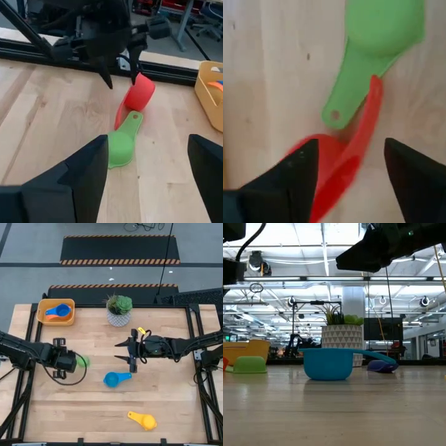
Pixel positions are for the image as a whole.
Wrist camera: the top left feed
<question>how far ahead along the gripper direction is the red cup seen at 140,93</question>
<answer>30.6 cm</answer>
